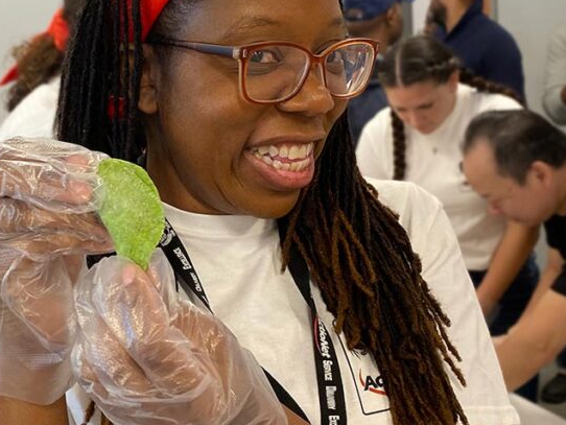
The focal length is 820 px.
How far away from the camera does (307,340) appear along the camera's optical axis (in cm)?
82

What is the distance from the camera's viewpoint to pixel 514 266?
2416mm

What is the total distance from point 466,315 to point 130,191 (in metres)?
0.42

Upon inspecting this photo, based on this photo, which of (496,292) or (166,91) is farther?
(496,292)

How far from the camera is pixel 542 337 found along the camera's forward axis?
6.22ft

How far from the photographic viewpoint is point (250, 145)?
77cm

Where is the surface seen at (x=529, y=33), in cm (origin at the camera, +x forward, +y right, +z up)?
(492, 140, 103)

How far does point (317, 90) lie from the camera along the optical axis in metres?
0.75

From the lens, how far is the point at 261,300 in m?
0.82

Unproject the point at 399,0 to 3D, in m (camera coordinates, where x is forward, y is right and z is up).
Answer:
(3.22, 0.44, 0.81)

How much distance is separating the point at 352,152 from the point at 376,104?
2.27 metres

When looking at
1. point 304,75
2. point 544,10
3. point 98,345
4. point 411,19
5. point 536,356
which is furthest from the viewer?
point 411,19

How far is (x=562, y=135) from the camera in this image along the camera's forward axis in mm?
2159

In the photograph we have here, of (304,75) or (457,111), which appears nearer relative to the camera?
(304,75)

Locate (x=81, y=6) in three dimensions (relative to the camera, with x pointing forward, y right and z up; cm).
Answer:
(84, -21, 22)

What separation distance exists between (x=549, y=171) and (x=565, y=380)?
169cm

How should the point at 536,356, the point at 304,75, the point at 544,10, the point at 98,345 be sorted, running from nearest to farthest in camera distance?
the point at 98,345
the point at 304,75
the point at 536,356
the point at 544,10

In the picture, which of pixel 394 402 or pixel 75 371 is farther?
pixel 394 402

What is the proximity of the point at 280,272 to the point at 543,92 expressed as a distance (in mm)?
3795

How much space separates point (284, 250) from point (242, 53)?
221mm

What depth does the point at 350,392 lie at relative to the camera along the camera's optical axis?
803 millimetres

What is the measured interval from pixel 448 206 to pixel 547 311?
0.69 m

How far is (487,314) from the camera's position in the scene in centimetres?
258
